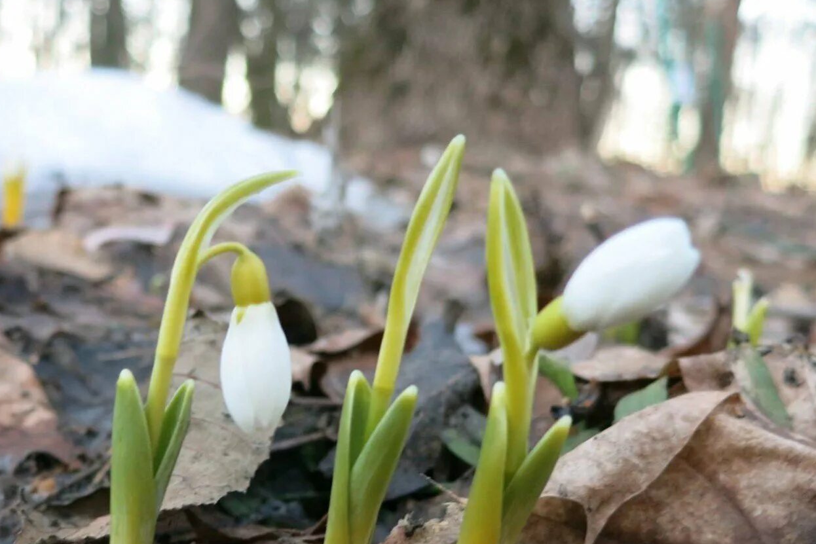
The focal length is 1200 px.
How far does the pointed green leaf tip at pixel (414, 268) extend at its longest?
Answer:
59 mm.
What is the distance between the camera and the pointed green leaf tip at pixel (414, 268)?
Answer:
Estimated at 237 mm.
